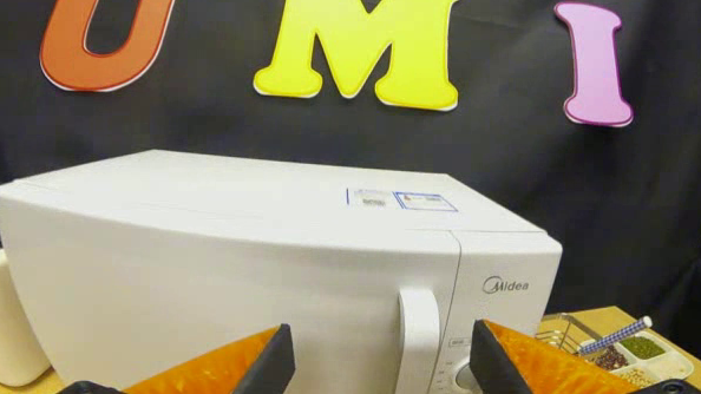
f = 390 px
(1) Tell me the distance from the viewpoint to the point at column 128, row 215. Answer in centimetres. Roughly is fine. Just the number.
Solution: 20
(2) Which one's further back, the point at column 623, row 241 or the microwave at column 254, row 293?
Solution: point at column 623, row 241
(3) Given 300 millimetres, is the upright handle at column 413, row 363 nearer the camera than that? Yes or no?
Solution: yes
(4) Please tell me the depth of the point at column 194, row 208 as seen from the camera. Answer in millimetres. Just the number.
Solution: 223
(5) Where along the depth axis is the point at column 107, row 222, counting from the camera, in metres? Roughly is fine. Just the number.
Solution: 0.19
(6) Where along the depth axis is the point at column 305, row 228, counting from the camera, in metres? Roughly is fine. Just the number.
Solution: 0.21
